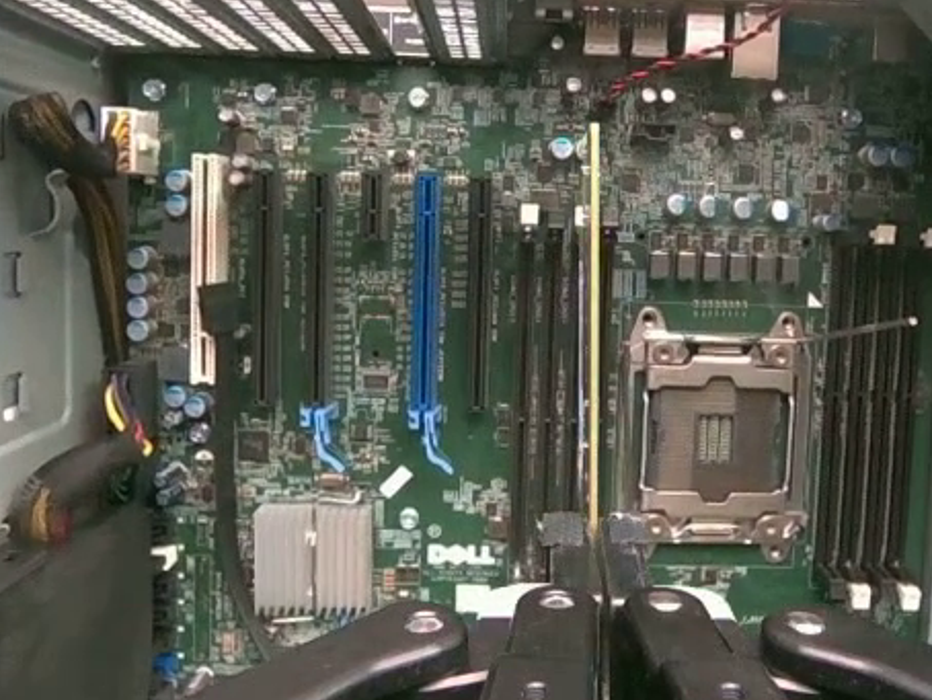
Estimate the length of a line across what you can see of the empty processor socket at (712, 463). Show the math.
Physical span: about 8.5 cm
Endpoints: (710, 542), (717, 333)
Span in pixels = sqrt((717 - 710)^2 + (542 - 333)^2) = 209 px
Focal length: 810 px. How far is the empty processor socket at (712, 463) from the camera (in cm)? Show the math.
Distance from the camera = focal length * physical span / span in pixels = 810 * 8.5 / 209 = 32.9 cm
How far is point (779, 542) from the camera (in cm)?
32.7
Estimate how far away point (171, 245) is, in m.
0.307
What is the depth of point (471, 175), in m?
0.316
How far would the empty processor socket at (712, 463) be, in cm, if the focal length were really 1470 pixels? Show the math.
Distance from the camera = focal length * physical span / span in pixels = 1470 * 8.5 / 209 = 59.8 cm
